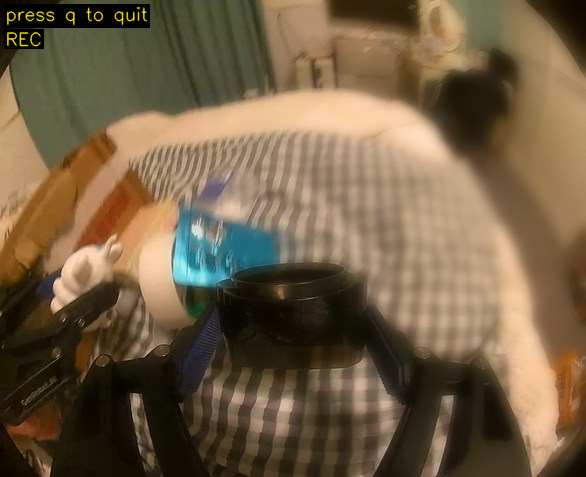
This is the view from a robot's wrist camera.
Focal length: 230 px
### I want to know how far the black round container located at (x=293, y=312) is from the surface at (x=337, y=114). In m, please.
0.41 metres

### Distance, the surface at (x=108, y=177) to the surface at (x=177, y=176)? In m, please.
0.14 metres

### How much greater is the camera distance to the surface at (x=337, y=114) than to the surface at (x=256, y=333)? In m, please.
0.28 metres

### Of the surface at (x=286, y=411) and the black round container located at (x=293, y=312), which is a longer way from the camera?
the surface at (x=286, y=411)

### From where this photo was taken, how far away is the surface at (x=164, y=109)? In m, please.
1.49 metres

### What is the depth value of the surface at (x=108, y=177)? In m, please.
0.19 metres

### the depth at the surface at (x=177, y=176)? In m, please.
0.33 metres

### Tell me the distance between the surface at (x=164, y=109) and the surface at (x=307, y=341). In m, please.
2.21 metres

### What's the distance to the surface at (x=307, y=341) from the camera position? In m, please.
0.09 metres

